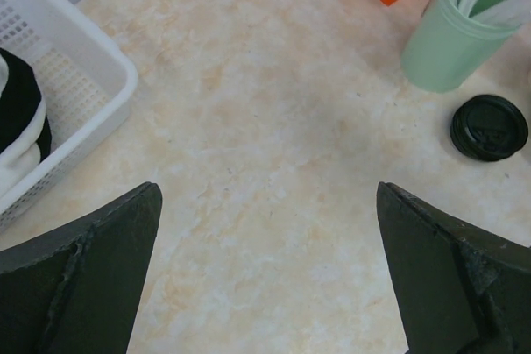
[request] Looking at this frame, should the TCP go left to align with the green cup at [453, 42]?
[reply] nope
[request] By how much should the gripper move forward to bring its tips level with the green cup at [453, 42]? Use a full sentence.
[reply] In the pointing direction, the distance still to close between the jaws and the green cup at [453, 42] is 0.321m.
